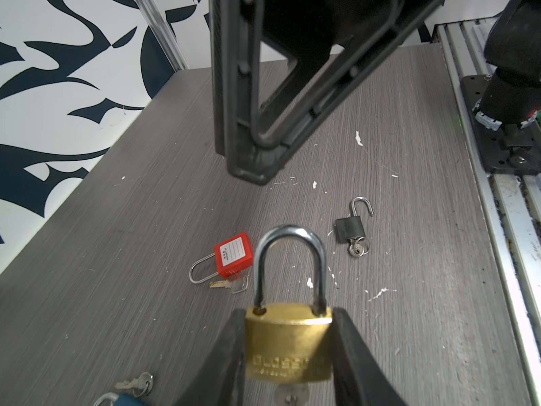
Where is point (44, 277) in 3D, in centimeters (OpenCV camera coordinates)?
(-35.3, 10.9, 39.2)

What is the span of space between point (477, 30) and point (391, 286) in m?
0.559

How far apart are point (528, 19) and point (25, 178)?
2.598 ft

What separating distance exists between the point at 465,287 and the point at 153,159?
0.548m

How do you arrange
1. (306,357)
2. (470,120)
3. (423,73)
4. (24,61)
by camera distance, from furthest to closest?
1. (24,61)
2. (423,73)
3. (470,120)
4. (306,357)

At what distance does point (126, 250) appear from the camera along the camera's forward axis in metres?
0.376

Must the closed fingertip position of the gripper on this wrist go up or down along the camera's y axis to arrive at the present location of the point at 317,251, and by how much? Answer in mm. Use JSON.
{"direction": "up", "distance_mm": 30}

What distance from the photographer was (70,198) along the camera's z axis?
49.3 centimetres

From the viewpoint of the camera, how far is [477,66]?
37.9 centimetres

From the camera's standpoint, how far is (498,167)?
0.871 ft

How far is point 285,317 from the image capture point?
0.090 m

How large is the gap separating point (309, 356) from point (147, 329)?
0.917ft

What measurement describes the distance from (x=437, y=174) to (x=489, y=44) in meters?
0.150

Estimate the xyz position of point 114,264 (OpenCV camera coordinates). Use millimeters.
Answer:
(-235, 86, 368)

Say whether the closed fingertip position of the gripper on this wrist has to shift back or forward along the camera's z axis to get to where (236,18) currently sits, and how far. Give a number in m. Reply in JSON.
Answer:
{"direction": "back", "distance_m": 0.032}

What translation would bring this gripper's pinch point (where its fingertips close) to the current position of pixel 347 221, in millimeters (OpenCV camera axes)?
(92, -26, 188)

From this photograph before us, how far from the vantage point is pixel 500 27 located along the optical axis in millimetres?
223

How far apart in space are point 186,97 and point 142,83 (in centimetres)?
16.8

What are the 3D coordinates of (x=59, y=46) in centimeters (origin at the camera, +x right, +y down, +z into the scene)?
(-44.0, -30.5, 49.9)

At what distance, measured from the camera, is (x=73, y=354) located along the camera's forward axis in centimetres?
30.8

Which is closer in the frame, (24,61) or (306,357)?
(306,357)

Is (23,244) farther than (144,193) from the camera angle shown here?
Yes

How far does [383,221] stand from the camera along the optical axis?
0.927ft

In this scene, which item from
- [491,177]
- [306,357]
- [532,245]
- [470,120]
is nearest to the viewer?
[306,357]

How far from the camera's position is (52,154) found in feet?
1.663

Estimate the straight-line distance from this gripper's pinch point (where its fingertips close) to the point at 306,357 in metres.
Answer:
0.013
